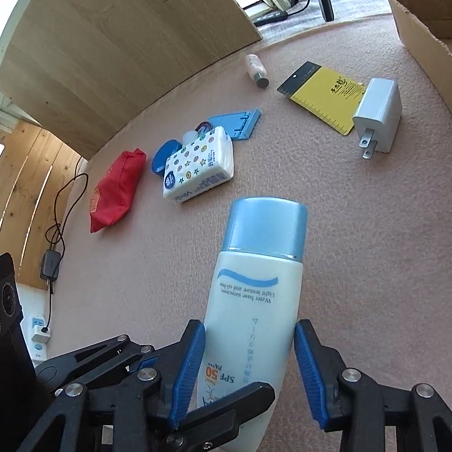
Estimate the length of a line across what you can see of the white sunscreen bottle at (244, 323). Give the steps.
Physical size ≈ 4.4 cm
Opposite edges: (205, 316), (293, 334)
Apparent size = sqrt((293 - 205)^2 + (334 - 316)^2) = 90 px
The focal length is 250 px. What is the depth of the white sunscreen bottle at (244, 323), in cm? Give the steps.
Depth = focal length * physical size / apparent size = 250 * 4.4 / 90 = 12.2 cm
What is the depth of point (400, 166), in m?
0.145
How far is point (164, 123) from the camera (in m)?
0.348
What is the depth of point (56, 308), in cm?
43.9
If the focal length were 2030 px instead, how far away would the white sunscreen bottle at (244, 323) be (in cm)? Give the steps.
Depth = focal length * physical size / apparent size = 2030 * 4.4 / 90 = 99.2 cm
